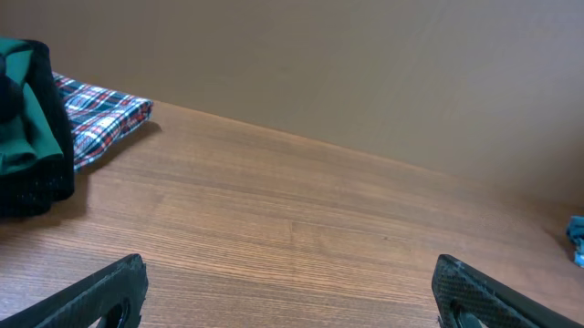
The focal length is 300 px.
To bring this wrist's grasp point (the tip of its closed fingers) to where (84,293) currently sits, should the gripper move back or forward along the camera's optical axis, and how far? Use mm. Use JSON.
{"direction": "back", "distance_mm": 27}

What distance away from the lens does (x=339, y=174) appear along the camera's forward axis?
1.779 ft

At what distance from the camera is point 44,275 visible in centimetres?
23.9

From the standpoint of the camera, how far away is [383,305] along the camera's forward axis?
316 mm

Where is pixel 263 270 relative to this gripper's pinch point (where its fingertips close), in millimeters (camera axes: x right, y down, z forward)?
(-30, 77, 214)

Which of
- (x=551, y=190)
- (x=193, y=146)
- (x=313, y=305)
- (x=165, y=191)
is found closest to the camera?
(x=313, y=305)

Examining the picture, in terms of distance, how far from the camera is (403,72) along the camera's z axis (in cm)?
57.7

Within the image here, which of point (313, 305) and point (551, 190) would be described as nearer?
point (313, 305)

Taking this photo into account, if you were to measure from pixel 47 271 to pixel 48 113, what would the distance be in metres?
0.165

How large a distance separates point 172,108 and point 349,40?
0.360 meters

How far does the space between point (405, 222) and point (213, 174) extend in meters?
0.306

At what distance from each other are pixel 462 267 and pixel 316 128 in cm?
56.0

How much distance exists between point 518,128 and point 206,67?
0.682 m

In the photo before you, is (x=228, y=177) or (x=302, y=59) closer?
(x=228, y=177)

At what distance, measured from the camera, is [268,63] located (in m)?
0.556

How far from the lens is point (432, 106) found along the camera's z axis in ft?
2.024

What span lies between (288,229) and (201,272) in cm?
12.6

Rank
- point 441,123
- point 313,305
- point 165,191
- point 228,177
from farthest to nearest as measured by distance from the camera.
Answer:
point 441,123, point 228,177, point 165,191, point 313,305

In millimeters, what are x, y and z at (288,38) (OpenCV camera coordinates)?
(-7, -229, 535)

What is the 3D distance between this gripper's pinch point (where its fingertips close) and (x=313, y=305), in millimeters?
223

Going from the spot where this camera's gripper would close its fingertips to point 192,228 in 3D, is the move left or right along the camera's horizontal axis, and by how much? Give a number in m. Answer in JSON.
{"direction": "left", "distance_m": 0.110}

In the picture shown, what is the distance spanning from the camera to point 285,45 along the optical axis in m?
0.541

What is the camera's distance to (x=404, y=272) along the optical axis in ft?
1.212

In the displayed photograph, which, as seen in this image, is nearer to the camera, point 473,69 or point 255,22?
point 255,22

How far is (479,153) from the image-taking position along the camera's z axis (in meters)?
0.685

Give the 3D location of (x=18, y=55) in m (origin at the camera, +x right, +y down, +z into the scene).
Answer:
(-0.305, -0.122, 0.327)

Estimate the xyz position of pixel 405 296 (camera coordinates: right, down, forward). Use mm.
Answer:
(129, 151, 337)
